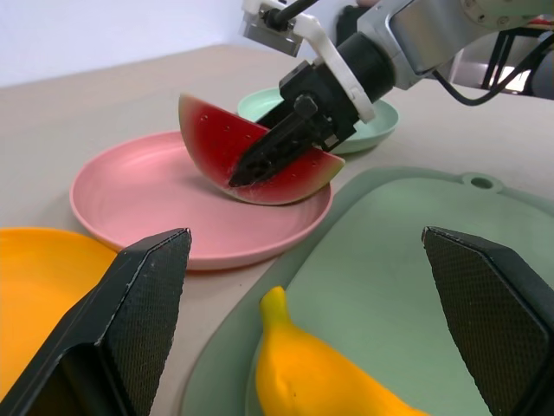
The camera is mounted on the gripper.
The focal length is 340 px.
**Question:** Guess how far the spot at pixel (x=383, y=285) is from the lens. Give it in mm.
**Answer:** around 205 millimeters

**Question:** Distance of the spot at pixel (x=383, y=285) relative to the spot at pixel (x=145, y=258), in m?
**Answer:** around 0.165 meters

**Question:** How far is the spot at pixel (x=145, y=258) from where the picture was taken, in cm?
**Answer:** around 7.3 centimeters

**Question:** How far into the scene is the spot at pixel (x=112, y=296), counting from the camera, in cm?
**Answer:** around 6.3 centimeters

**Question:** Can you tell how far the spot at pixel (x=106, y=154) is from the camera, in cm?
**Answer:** around 28.8 centimeters

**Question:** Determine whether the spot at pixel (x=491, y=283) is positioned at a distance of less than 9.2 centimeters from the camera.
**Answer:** yes

